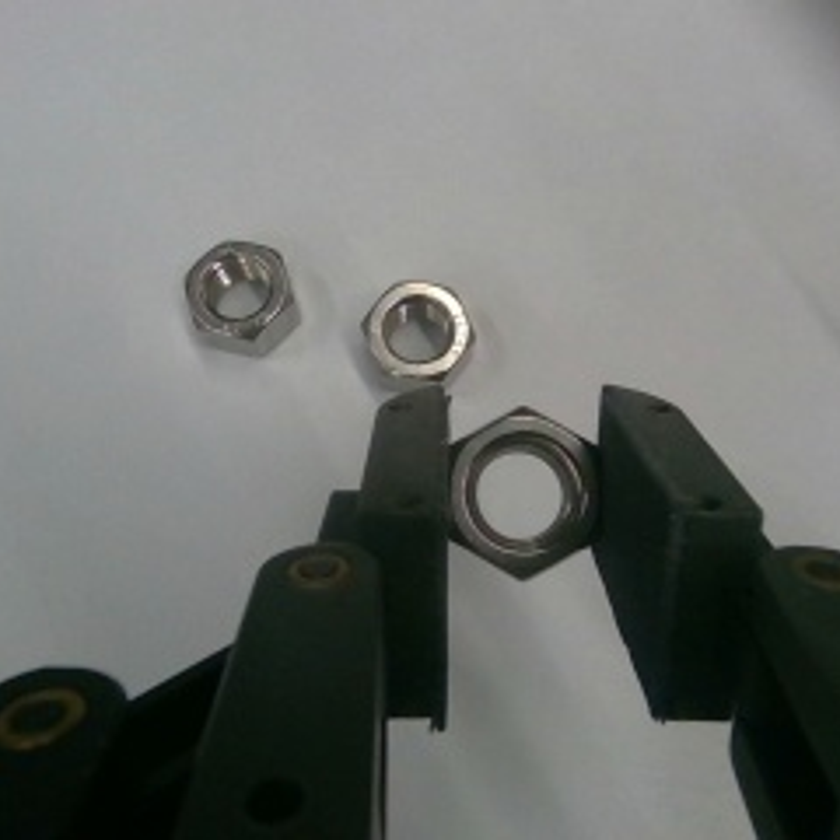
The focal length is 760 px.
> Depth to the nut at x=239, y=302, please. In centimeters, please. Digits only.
17
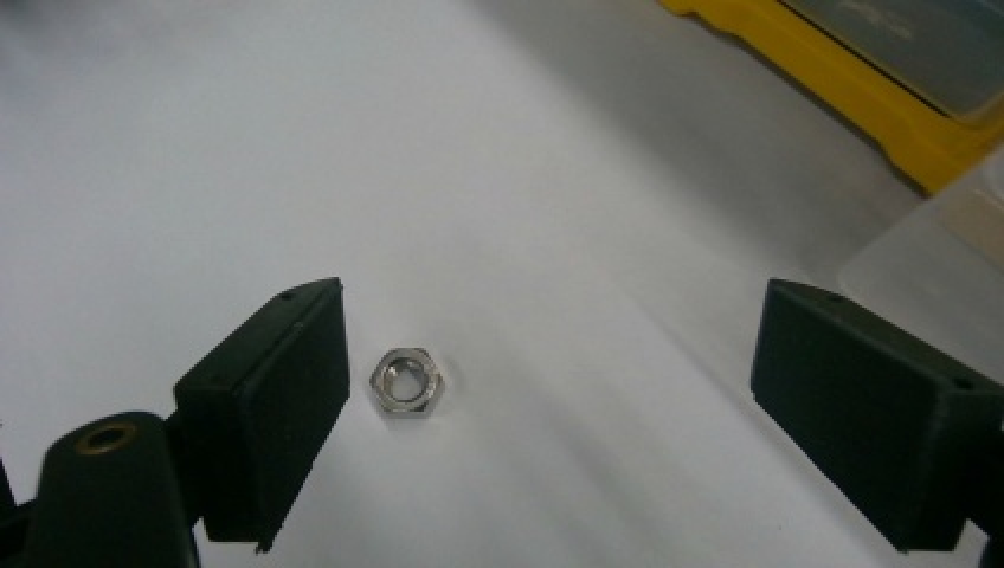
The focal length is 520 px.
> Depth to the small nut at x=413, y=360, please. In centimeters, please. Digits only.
17
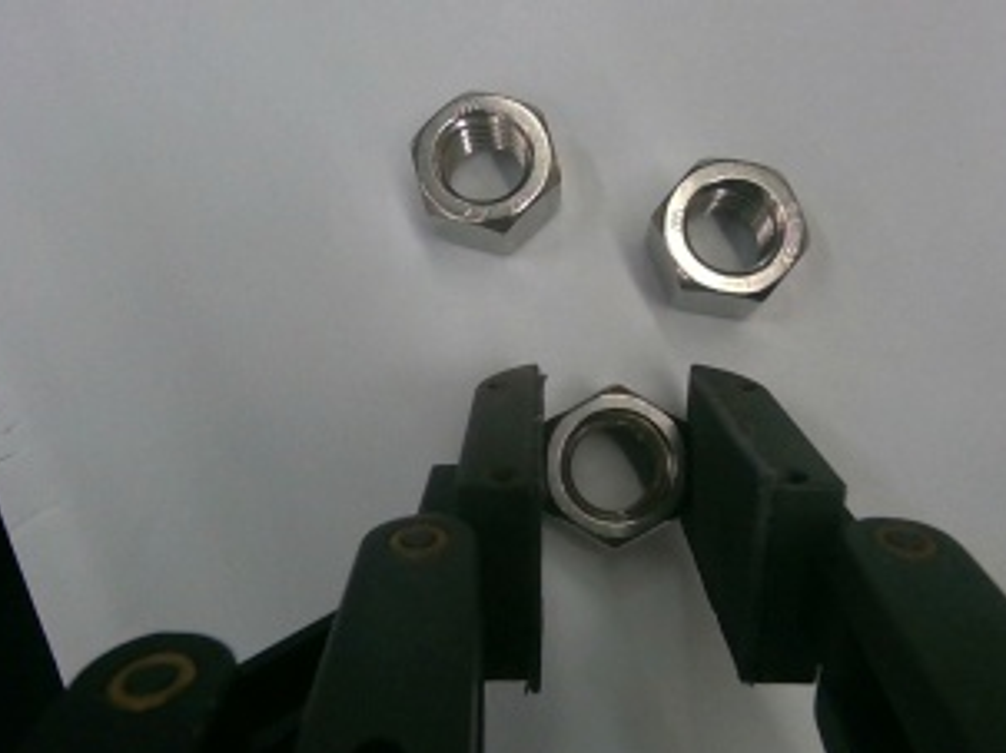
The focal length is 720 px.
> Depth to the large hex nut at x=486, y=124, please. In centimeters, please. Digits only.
11
